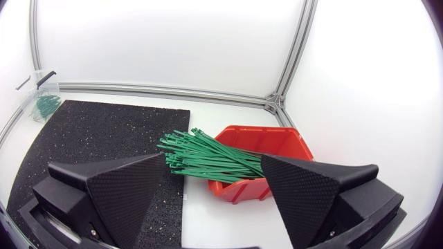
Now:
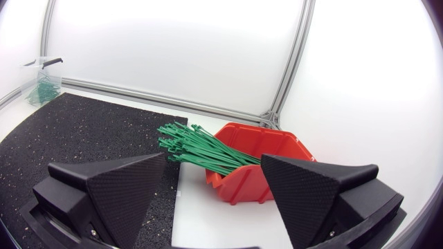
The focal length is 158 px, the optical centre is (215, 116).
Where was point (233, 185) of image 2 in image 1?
[233, 192]
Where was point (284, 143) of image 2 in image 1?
[286, 140]
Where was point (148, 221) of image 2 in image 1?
[160, 228]
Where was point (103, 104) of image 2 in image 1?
[104, 107]
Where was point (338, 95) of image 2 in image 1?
[346, 89]
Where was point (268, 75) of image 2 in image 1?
[272, 56]
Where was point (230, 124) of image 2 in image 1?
[231, 126]
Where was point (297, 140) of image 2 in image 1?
[300, 137]
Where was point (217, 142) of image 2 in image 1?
[218, 146]
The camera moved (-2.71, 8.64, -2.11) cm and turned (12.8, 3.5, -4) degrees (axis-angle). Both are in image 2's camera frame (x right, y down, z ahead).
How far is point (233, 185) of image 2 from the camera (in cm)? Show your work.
Match in image 1: (233, 192)
Lens distortion: too large to triangulate
Depth by eye ≈ 26.7 cm
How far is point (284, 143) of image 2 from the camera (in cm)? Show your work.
Match in image 1: (286, 140)
Lens distortion: too large to triangulate
Depth by eye ≈ 40.5 cm
